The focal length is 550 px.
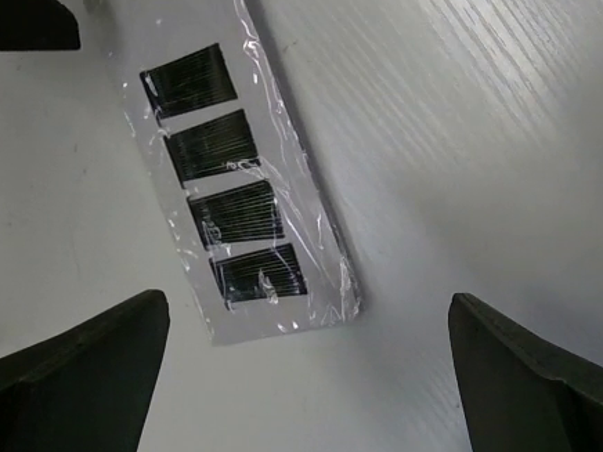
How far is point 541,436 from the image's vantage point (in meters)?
0.083

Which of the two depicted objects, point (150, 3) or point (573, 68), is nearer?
point (573, 68)

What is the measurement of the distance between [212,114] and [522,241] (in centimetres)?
13.3

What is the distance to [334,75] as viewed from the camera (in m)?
0.202

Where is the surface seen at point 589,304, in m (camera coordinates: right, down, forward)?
(0.098, 0.027, 0.178)

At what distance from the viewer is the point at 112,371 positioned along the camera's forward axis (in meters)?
0.114

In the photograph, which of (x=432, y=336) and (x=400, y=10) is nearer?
(x=400, y=10)

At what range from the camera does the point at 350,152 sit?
20.6 cm

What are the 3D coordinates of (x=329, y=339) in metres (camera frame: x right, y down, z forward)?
(0.012, 0.048, 0.229)

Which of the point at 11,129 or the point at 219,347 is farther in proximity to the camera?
the point at 11,129

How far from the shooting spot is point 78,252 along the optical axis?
288 mm

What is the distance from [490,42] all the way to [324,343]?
134 millimetres

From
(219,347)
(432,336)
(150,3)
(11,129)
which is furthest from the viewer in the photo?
(11,129)

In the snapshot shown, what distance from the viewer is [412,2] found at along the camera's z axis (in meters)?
0.183

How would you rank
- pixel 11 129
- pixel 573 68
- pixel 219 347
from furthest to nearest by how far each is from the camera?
1. pixel 11 129
2. pixel 219 347
3. pixel 573 68

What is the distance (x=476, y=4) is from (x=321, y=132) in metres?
0.070

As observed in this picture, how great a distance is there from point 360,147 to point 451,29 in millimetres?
52

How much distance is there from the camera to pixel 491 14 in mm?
173

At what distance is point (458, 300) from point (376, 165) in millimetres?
77

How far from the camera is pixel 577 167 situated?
171 mm

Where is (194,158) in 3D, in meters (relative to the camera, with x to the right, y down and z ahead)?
(-0.046, -0.029, 0.238)

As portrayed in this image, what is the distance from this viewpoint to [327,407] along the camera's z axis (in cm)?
23.8

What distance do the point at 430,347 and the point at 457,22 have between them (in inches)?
4.69
